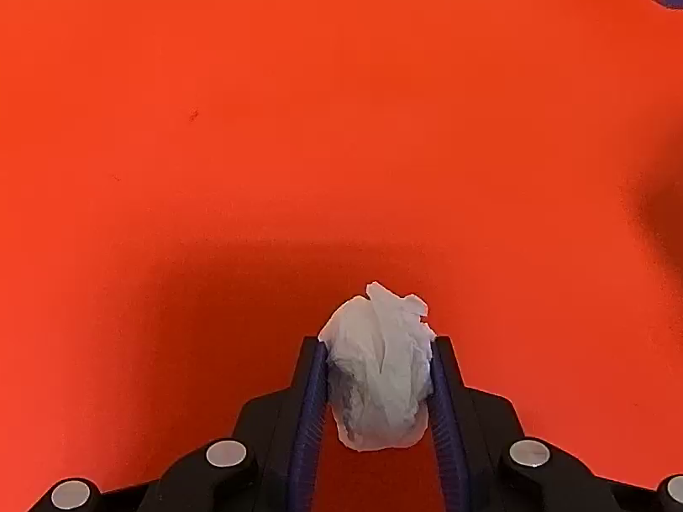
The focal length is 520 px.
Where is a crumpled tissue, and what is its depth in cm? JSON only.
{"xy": [381, 365], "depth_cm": 10.9}
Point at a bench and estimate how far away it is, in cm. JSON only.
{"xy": [119, 164], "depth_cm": 18.0}
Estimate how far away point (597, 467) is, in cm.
13.6
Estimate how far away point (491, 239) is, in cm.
17.8
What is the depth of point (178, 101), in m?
0.200
